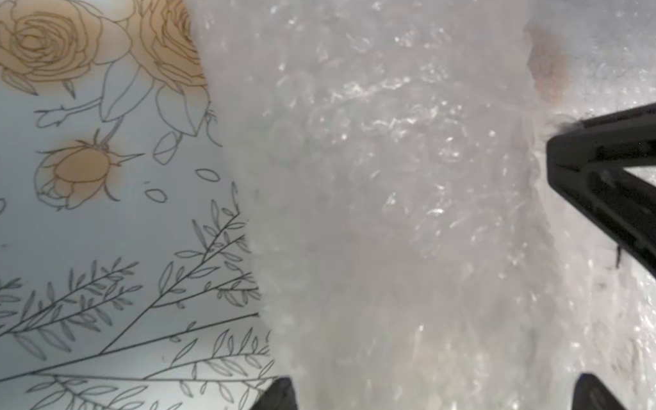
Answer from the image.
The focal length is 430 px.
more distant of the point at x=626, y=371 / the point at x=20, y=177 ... The point at x=626, y=371
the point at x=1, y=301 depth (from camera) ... 0.146 m
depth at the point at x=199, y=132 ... 0.157 m
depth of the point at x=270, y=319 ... 0.158 m
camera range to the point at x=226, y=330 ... 0.157 m
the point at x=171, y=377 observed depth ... 0.153 m
